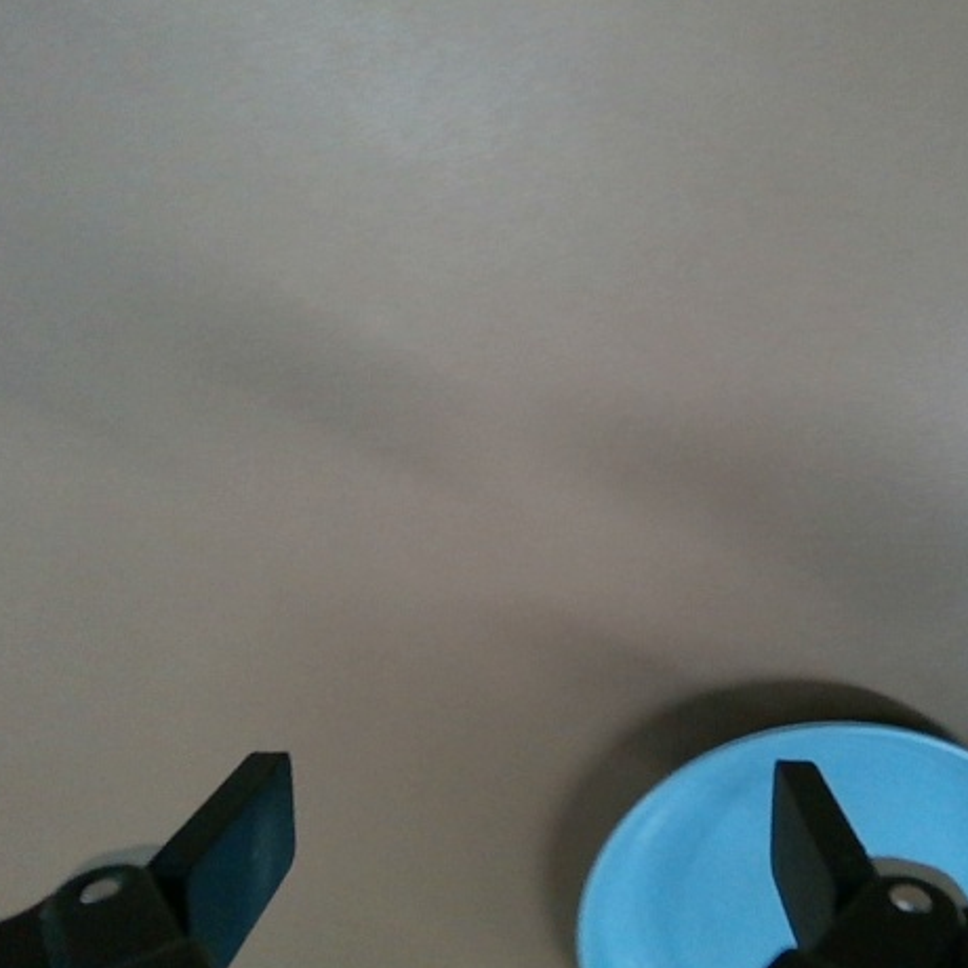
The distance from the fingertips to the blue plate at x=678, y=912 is 21.6 centimetres.
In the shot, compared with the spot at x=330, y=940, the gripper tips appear higher.
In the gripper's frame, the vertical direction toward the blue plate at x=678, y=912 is down.
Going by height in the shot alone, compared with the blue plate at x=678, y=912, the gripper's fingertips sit higher.
